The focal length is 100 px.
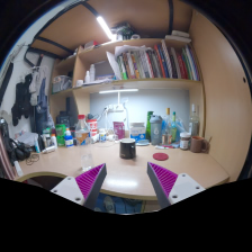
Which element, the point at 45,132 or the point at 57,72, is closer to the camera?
the point at 45,132

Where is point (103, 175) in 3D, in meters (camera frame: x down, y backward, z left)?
(0.072, -0.125, 0.034)

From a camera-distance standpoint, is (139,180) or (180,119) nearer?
(139,180)

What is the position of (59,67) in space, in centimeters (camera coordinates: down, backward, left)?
(-67.6, -78.5, 79.6)

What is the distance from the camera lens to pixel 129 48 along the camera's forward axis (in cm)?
56.4

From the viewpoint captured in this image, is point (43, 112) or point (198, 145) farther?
point (43, 112)

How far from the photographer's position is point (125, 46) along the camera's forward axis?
532mm

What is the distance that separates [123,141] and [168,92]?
2.255ft

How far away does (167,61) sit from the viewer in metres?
0.530

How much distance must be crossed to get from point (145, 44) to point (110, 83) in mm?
447

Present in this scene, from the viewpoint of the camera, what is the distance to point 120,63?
64.8 cm

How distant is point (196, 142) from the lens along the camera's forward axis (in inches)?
19.96

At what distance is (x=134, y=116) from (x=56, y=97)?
3.034 feet

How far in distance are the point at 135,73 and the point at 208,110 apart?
0.581 metres

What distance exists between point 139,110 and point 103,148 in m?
0.543

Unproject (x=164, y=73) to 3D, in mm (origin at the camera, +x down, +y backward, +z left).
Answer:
(-353, -567, -261)

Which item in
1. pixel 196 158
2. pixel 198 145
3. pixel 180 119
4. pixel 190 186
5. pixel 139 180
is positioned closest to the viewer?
pixel 190 186

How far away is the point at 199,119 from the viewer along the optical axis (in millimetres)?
597

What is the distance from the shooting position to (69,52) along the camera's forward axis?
711 mm

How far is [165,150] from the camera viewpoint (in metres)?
0.616

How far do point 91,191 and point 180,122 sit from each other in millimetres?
782

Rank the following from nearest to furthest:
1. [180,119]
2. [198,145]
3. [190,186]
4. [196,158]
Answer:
1. [190,186]
2. [196,158]
3. [198,145]
4. [180,119]

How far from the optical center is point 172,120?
730 mm
